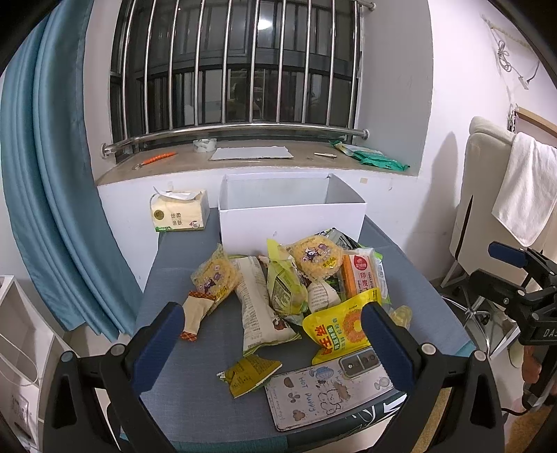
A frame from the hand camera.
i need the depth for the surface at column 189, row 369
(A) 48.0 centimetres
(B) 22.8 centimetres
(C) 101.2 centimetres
B
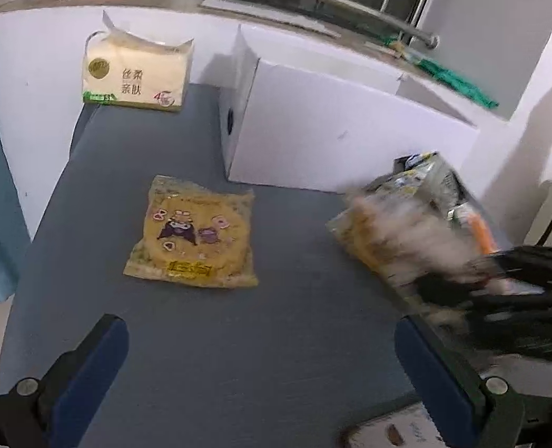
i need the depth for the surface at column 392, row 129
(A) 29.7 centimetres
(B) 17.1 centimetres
A
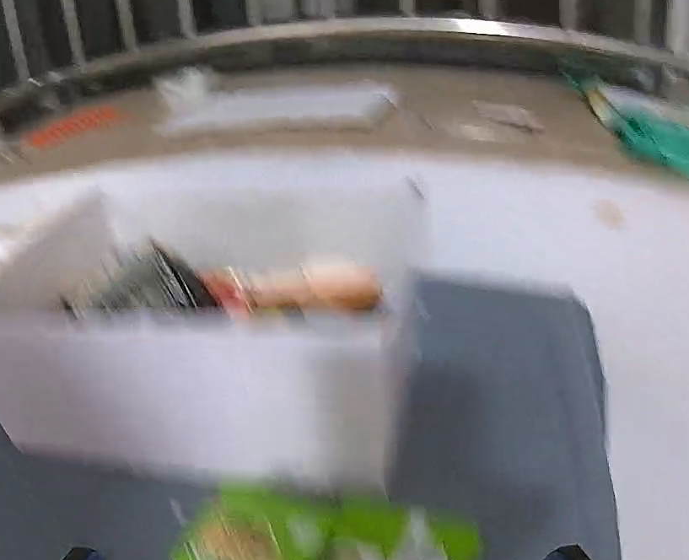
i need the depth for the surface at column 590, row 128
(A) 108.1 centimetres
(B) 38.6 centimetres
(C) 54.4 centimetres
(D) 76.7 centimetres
C
